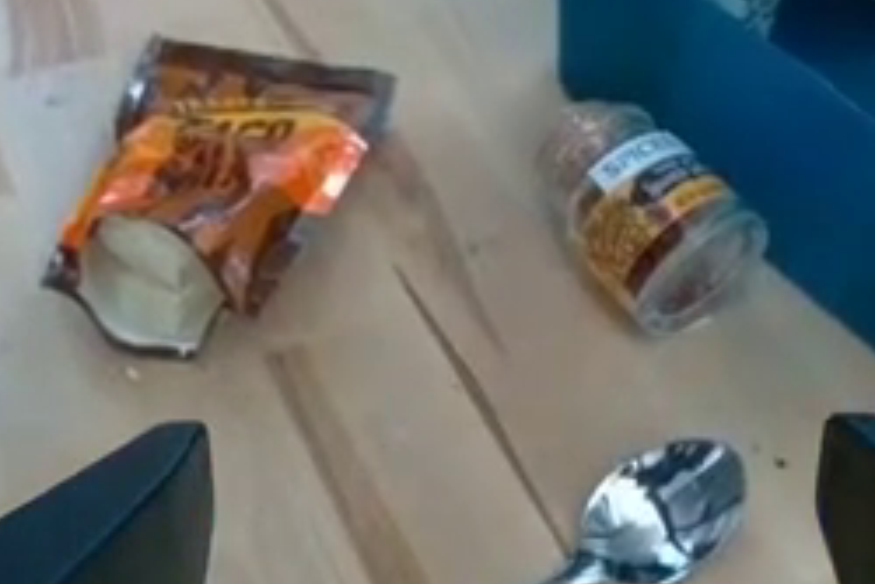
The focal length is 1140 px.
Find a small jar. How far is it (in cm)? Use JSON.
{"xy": [663, 229], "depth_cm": 28.2}
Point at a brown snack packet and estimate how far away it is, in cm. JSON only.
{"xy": [243, 124], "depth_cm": 32.8}
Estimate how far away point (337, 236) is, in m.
0.320
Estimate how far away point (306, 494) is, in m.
0.269
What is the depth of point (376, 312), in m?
0.304
